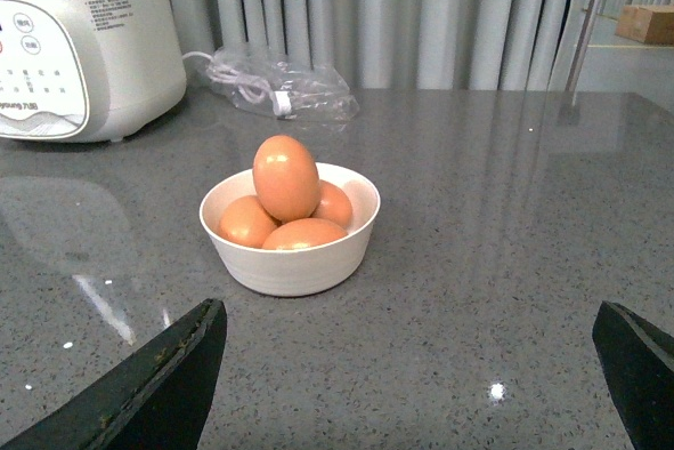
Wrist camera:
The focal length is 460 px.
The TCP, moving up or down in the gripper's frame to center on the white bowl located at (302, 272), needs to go 4 inches down.
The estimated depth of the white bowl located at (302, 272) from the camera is 11 inches.
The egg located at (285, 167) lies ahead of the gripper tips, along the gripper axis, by 7 inches.
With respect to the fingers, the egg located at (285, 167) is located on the left.
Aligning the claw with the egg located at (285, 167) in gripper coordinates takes 2 inches left and 2 inches down.
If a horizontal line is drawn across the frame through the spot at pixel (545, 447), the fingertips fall above it.
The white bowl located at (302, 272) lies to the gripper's left.
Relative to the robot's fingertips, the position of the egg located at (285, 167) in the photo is higher.
